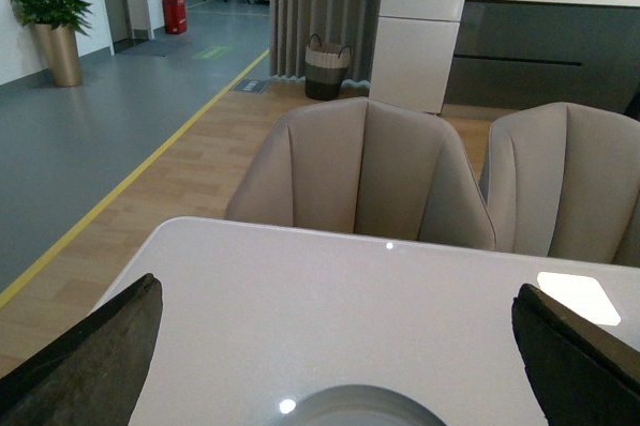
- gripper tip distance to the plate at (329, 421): 38.6 centimetres.
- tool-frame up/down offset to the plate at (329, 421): 33.8 centimetres down.
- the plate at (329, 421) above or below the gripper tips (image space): Below.
